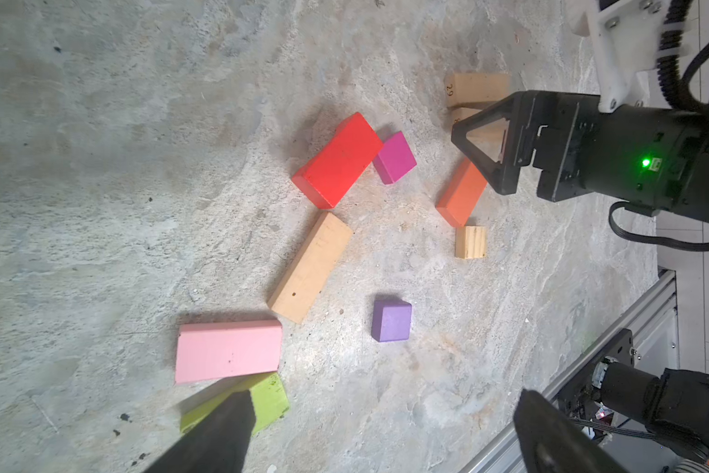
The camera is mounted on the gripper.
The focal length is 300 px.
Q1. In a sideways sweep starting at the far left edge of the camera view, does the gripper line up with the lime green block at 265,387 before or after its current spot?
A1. before

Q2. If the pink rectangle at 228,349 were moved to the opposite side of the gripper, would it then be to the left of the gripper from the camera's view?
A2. no

